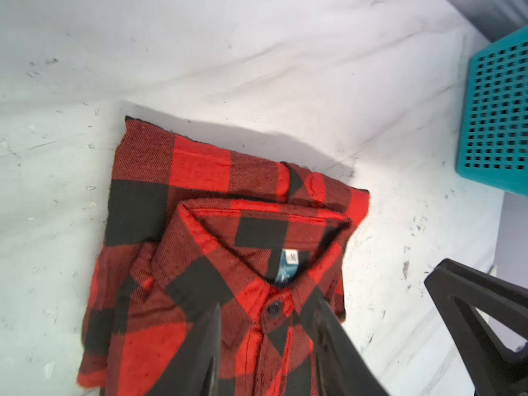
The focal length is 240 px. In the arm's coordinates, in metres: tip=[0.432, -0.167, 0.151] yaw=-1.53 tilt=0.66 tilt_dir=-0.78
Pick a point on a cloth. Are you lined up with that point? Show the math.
Cloth: pixel (209, 210)
Where the gripper would land, going straight down: (207, 251)
Error right in the image ≈ 0.003 m
Error up in the image ≈ 0.025 m
Image right, in the arm's axes = (cos(yaw), sin(yaw)) = (cos(-1.53), sin(-1.53)) = (0.041, -0.999)
Image up, in the arm's axes = (-sin(yaw), cos(yaw)) = (0.999, 0.041)
Move = error right · image right + error up · image up = 0.003 · (0.041, -0.999) + 0.025 · (0.999, 0.041) = (0.025, -0.002) m
Goal = tip + move = (0.432, -0.167) + (0.025, -0.002) = (0.457, -0.169) m
Distance to move = √(0.025² + (-0.002)²) = 0.025 m
Lined up (within 0.02 m)? 0.025 ≥ 0.02, so no
